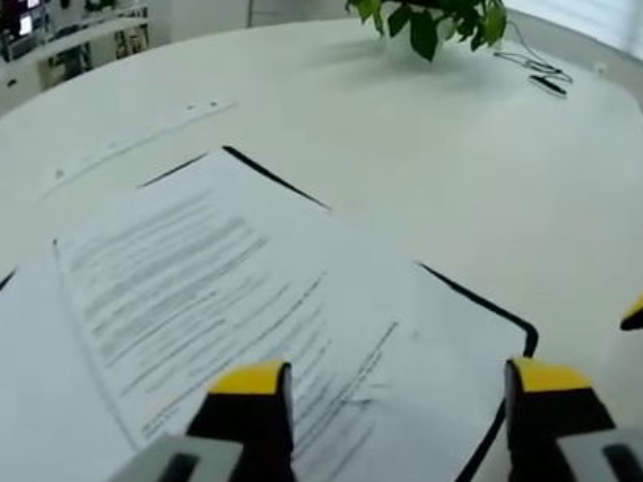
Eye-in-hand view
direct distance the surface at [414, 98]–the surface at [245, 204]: 13.0 inches.
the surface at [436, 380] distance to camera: 5.8 inches.
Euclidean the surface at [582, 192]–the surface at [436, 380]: 11.5 inches.
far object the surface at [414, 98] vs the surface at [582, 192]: The surface at [414, 98].
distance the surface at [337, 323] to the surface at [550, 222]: 8.5 inches.
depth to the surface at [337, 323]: 6.8 inches.
